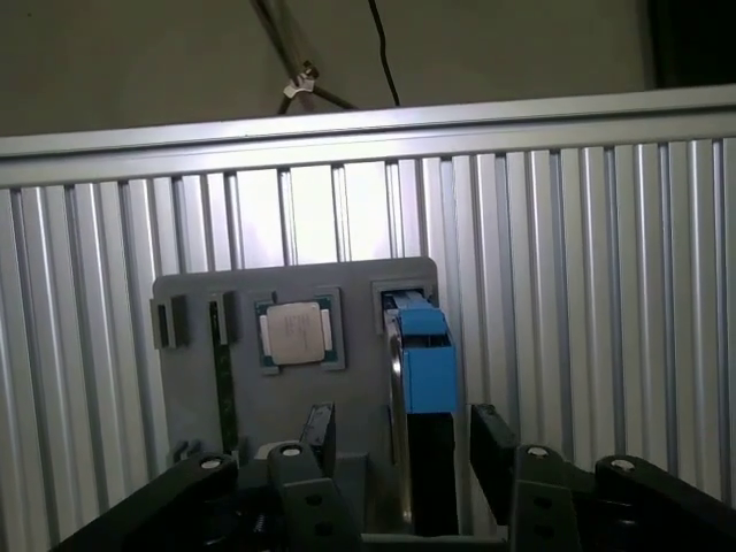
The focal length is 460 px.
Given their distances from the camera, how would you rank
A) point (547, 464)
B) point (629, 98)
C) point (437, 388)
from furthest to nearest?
point (629, 98), point (437, 388), point (547, 464)

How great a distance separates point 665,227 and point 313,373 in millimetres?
281

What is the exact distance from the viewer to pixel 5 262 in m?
0.332

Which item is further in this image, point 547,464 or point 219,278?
point 219,278

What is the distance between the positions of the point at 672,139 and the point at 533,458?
1.053 ft

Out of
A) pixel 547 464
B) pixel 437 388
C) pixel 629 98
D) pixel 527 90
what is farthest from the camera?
pixel 527 90

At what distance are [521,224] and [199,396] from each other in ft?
0.873

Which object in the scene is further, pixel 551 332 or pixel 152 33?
pixel 152 33

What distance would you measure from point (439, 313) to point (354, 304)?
152 mm

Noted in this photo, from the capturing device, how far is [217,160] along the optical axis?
1.066 ft

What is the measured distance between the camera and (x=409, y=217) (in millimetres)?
330

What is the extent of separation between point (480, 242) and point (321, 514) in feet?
0.904

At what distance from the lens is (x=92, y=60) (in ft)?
3.601

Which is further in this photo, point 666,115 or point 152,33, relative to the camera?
point 152,33

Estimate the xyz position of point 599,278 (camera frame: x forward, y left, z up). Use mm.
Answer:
(334, -171, 2)

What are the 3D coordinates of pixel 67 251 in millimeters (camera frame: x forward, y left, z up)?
(329, 221, 22)

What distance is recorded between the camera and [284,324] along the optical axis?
1.025ft

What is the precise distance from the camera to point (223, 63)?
1079 millimetres

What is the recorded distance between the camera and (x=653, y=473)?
0.101 m

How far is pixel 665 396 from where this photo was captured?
340 millimetres

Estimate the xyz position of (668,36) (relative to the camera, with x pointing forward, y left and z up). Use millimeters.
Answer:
(1025, -683, 560)

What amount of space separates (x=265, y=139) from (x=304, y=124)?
0.030 m

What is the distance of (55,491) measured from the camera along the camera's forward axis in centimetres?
34.3
